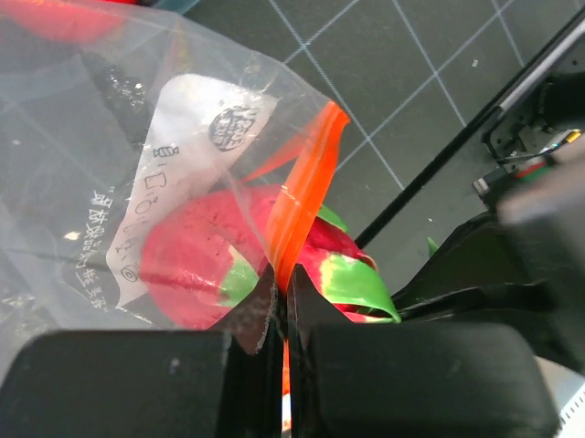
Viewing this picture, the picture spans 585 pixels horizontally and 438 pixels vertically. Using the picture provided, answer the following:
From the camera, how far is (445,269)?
14.6 centimetres

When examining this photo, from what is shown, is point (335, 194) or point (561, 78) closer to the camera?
point (335, 194)

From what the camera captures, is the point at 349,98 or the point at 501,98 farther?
the point at 501,98

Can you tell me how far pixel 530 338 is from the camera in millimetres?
113

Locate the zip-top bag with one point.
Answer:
(109, 137)

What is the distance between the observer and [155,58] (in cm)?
27.5

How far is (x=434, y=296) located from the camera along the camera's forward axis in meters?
0.161

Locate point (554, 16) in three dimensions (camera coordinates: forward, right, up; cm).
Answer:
(41.4, 30.4, 23.8)

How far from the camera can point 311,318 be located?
3.36 inches

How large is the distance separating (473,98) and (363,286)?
339 millimetres

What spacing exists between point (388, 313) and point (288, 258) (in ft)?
0.211

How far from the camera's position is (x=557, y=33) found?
420mm

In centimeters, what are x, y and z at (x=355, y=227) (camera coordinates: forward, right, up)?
(38.2, 6.5, -0.7)

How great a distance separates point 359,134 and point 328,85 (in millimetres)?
58

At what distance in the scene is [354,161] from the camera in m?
0.366

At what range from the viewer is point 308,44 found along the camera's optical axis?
1.072ft

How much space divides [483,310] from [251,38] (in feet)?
0.925

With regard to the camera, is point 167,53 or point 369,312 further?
point 167,53
